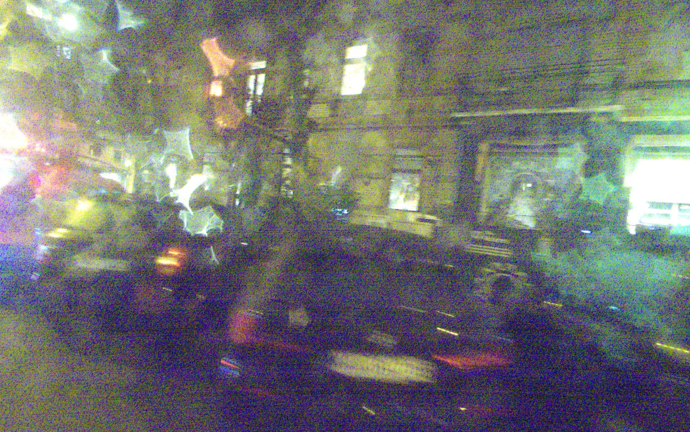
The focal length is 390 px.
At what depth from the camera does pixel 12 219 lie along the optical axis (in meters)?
5.17

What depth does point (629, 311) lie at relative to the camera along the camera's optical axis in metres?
2.67

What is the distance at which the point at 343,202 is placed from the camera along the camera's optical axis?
8.63 metres

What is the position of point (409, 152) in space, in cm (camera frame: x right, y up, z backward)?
(204, 194, -1243)

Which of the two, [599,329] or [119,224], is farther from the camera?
[119,224]

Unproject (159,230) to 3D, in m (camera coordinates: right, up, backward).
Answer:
(-1.97, -0.15, -4.16)

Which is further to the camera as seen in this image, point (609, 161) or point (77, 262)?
point (609, 161)

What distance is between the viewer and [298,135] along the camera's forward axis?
34.5 feet

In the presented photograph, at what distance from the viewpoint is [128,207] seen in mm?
4023

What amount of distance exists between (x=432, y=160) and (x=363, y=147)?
2.49 meters

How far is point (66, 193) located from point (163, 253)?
9.57 feet

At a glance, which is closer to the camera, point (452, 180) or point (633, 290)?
point (633, 290)

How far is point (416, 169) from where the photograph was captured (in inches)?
481

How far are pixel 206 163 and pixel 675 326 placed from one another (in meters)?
17.7

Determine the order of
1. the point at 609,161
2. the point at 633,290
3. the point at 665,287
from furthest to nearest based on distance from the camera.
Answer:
the point at 609,161 → the point at 633,290 → the point at 665,287

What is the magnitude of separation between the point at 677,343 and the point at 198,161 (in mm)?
17946

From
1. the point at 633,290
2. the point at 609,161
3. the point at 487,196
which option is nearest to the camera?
the point at 633,290

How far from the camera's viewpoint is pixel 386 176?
12.6 meters

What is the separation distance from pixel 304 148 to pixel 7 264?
271 inches

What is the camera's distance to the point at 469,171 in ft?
36.3

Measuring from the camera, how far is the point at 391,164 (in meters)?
12.7

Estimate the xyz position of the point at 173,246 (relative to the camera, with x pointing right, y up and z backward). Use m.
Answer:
(-1.77, -0.31, -4.02)

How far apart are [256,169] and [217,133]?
4.27 m
